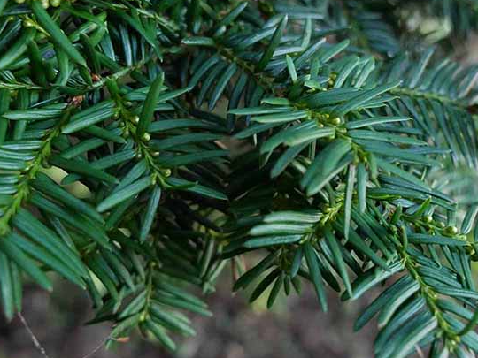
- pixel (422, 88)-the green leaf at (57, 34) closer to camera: The green leaf at (57, 34).
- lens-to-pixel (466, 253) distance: 22 centimetres.
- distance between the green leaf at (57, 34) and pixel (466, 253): 13 centimetres.
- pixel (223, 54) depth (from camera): 25 centimetres.
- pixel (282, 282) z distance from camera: 22 centimetres.
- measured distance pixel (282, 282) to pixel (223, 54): 8 centimetres.
